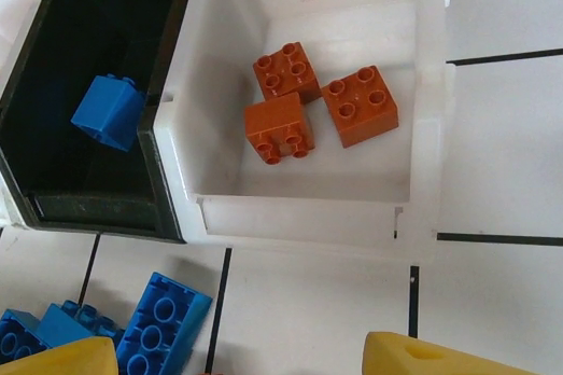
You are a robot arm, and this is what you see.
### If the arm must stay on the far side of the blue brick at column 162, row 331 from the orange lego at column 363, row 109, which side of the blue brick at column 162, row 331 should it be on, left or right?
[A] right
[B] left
B

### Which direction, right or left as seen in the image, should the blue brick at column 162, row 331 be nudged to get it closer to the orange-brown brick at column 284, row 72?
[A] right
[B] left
A

